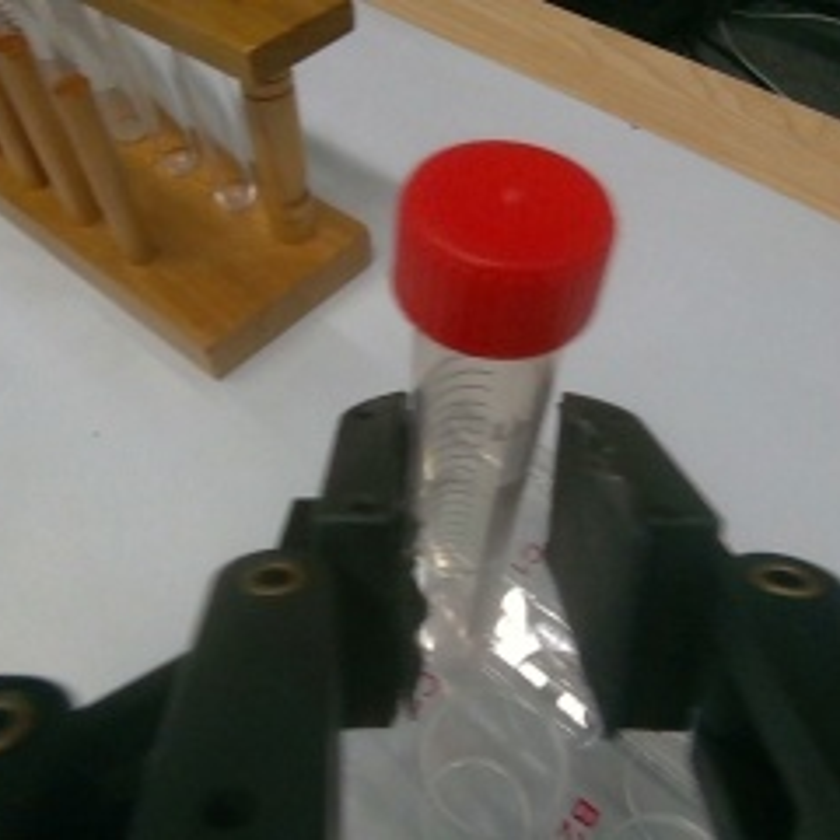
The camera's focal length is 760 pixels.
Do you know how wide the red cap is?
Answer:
15mm
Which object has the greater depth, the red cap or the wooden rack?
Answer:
the wooden rack
